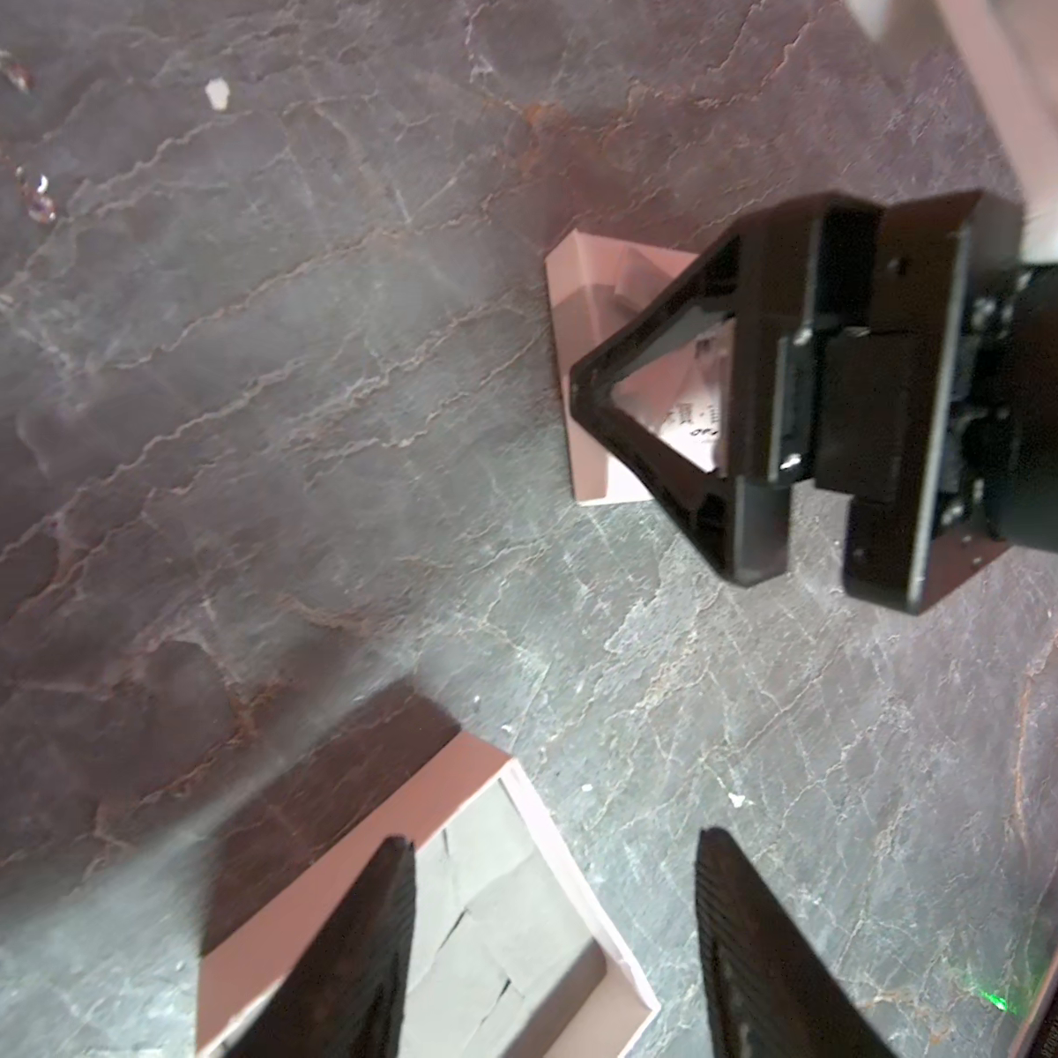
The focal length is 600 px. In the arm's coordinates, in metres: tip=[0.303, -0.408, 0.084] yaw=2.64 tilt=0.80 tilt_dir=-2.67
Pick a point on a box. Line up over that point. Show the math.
Box: at (524, 972)
Where the gripper would land: (447, 789)
Error right in the image ~ 0.028 m
Error up in the image ~ -0.049 m
Image right, in the arm's axes = (cos(yaw), sin(yaw)) = (cos(2.64), sin(2.64)) = (-0.877, 0.481)
Image up, in the arm's axes = (-sin(yaw), cos(yaw)) = (-0.481, -0.877)
Move = error right * image right + error up * image up = 0.028 * (-0.877, 0.481) + (-0.049) * (-0.481, -0.877) = (-0.001, 0.056) m
New position = tip + move = (0.303, -0.408) + (-0.001, 0.056) = (0.302, -0.352) m
Distance to move = sqrt((-0.001)**2 + 0.056**2) = 0.056 m
Already lined up (within 0.02 m)? 0.056 >= 0.02, so no
